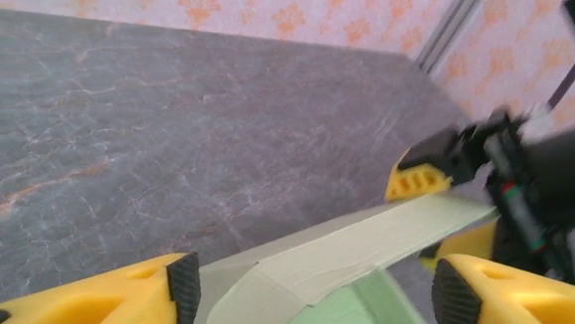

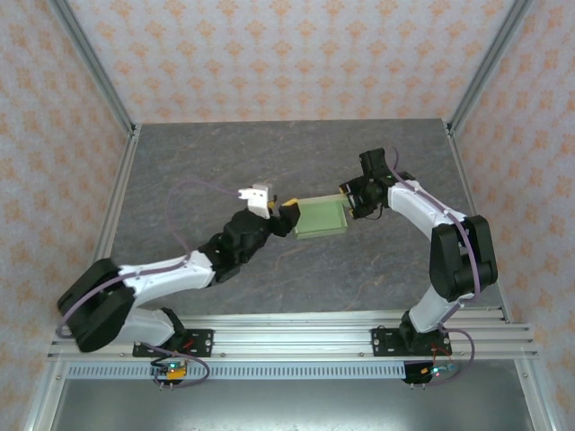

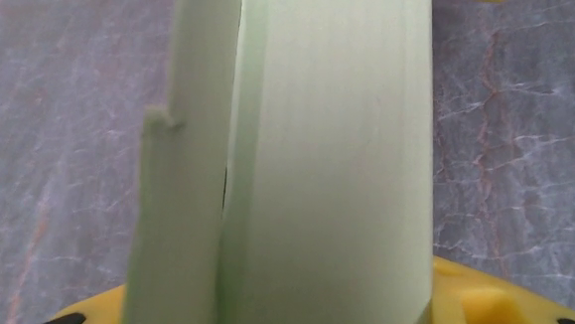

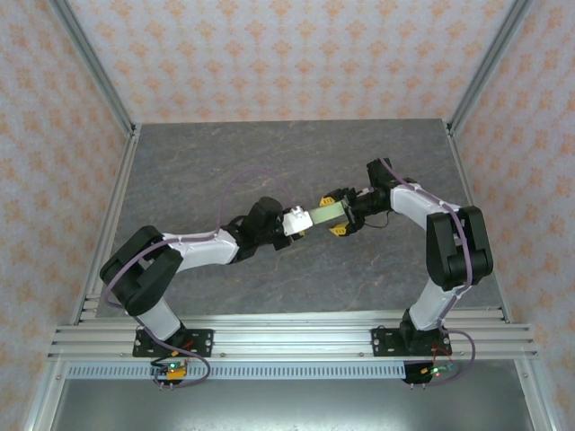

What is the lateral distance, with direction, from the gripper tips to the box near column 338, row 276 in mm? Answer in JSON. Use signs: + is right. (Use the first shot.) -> {"right_mm": 9}
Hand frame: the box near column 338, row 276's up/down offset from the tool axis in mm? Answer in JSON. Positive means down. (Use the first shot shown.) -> {"down_mm": 60}
